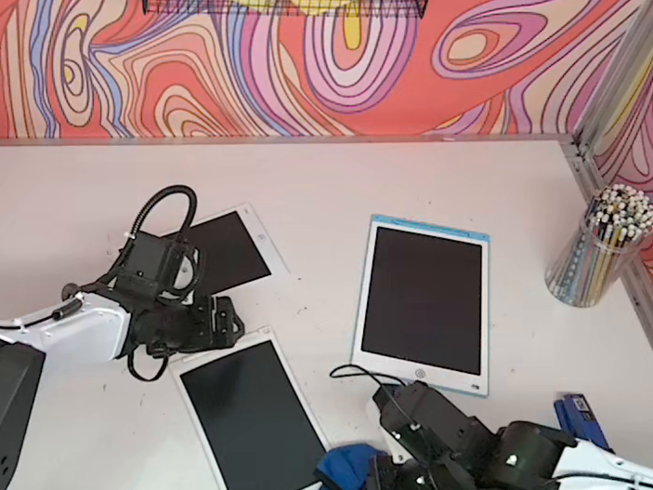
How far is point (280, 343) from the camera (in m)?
0.97
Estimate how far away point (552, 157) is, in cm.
122.5
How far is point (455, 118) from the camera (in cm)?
124.7
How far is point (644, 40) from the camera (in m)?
1.08
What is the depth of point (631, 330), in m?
1.00
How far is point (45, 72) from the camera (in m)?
1.16
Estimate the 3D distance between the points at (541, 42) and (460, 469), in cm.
77.9
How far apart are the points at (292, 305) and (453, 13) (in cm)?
53.1
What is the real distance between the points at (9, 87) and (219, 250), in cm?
46.9
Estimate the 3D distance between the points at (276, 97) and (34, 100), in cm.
42.6
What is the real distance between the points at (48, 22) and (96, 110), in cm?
18.4
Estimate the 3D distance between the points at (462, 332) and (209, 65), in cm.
58.5
